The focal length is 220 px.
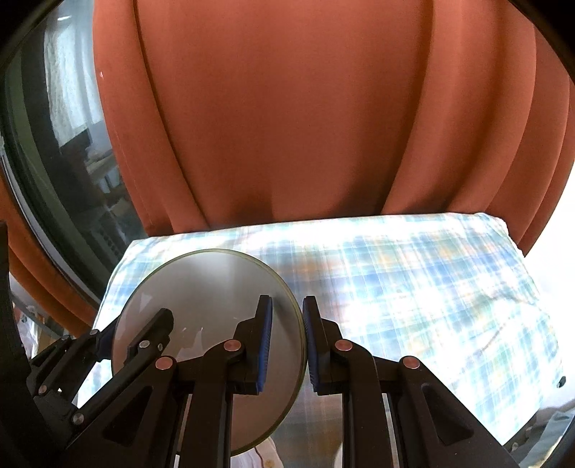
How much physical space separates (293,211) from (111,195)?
220.7cm

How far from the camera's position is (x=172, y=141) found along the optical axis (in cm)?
33.1

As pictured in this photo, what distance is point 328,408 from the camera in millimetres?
250

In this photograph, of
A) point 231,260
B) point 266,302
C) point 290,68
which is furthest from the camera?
point 290,68

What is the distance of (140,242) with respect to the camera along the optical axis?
497mm

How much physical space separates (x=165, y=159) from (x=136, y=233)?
1544 millimetres

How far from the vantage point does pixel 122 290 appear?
1.301 feet

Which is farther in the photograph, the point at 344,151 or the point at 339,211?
the point at 339,211

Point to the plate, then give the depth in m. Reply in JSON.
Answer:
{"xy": [205, 287], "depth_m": 0.135}

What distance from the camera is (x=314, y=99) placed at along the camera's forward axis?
0.309 metres

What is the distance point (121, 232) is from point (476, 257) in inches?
76.37

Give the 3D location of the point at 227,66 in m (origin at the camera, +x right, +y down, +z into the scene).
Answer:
(-0.090, -0.277, 0.248)

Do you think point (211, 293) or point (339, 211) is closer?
point (211, 293)

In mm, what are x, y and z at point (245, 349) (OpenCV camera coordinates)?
(-15, 39, 77)

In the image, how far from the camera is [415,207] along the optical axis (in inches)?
19.75

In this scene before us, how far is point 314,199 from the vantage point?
48.7 cm

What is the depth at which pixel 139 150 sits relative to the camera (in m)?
0.343

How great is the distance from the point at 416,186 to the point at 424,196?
0.202 ft
